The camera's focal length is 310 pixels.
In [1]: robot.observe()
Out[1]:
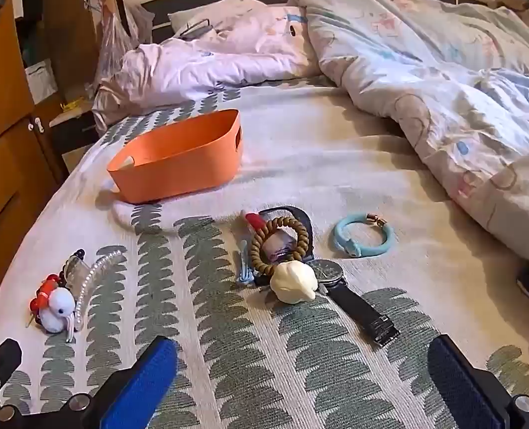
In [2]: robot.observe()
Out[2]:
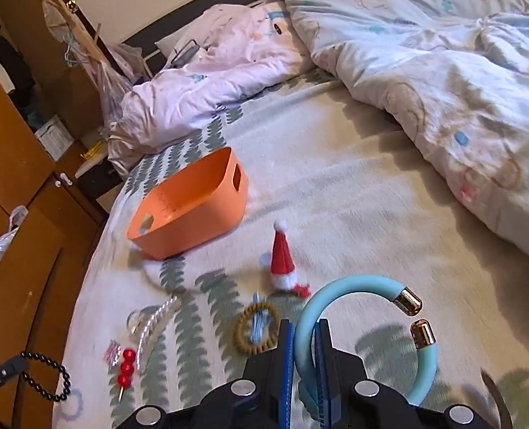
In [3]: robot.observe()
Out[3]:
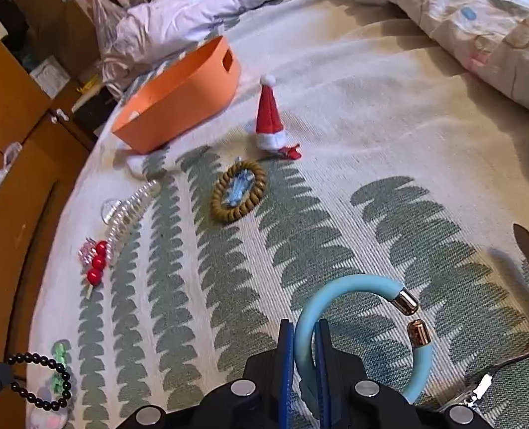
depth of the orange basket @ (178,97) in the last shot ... 0.36 m
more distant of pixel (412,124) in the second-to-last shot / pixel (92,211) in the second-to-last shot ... pixel (92,211) in the second-to-last shot
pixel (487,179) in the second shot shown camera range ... 0.24 m
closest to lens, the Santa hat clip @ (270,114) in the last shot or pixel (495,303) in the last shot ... pixel (495,303) in the last shot
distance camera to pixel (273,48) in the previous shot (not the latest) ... 0.86 m
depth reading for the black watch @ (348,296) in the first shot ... 0.23 m
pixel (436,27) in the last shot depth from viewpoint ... 0.26 m
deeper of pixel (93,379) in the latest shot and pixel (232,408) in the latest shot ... pixel (93,379) in the latest shot
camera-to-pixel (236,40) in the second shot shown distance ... 0.89 m
